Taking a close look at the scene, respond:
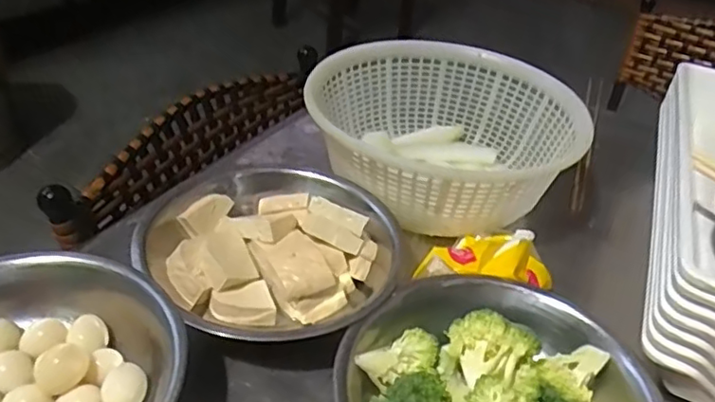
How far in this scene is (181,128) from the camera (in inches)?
23.68

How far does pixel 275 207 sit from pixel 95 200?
0.496ft

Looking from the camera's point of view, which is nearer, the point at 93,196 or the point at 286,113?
the point at 93,196

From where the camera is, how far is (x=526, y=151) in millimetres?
601

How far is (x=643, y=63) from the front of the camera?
1048 mm

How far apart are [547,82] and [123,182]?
1.305 feet

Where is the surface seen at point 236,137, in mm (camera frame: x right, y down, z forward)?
(-131, -68, 671)

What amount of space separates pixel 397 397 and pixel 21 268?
0.812 feet

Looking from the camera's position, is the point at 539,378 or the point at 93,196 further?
the point at 93,196

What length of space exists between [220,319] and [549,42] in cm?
235.0

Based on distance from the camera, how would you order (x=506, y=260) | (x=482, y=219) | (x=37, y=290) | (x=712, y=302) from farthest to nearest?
(x=482, y=219) > (x=506, y=260) > (x=37, y=290) > (x=712, y=302)

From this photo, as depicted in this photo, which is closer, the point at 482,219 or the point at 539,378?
the point at 539,378

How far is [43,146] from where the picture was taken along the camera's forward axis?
1557 millimetres

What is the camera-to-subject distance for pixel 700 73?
0.630 metres

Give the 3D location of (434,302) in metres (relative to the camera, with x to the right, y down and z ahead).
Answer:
(0.051, 0.067, 0.407)

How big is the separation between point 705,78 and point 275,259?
0.482m

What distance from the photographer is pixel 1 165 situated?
138.9 centimetres

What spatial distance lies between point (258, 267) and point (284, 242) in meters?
0.027

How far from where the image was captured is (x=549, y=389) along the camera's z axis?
362 millimetres

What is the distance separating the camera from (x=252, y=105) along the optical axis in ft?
2.237

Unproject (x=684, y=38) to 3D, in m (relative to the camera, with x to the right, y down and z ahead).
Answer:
(0.527, -0.263, 1.003)

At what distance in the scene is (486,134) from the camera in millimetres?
640

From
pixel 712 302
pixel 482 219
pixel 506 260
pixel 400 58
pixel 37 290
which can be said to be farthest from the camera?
pixel 400 58
